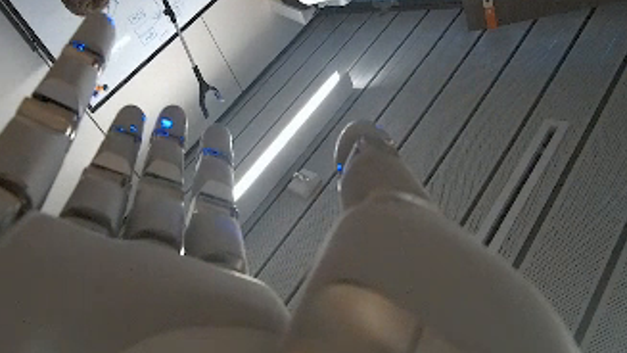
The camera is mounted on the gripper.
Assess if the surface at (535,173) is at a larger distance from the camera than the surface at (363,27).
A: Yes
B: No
B: No
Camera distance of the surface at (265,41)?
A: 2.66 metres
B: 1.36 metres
A: 2.66 metres
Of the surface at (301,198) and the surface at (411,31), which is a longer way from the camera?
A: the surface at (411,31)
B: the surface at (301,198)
A: the surface at (411,31)
